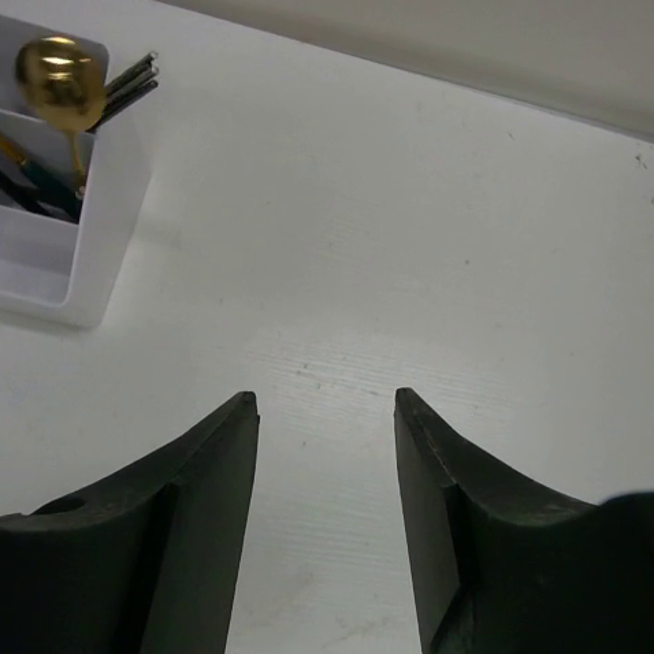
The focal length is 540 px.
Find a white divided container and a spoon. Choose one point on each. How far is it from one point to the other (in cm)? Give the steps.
White divided container: pixel (28, 263), depth ≈ 39.7 cm
Spoon: pixel (58, 75), depth ≈ 26.5 cm
Difference in the image plane ≈ 12.0 cm
Depth difference = 39.7 - 26.5 = 13.2 cm
Distance = √(difference in the image plane² + depth difference²) = √(12.0² + 13.2²) = 17.8 cm
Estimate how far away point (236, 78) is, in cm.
46.4
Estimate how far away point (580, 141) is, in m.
0.504
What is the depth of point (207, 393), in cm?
40.3
